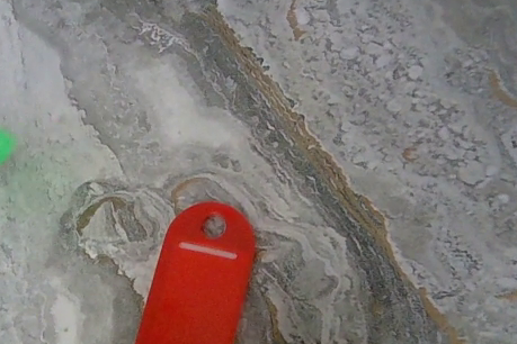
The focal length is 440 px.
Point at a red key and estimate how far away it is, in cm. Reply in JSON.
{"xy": [192, 288], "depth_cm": 9.9}
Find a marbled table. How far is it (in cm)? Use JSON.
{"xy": [424, 114], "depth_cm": 10.1}
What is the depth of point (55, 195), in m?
0.12
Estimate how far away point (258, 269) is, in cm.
10.3
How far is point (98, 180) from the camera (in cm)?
12.0
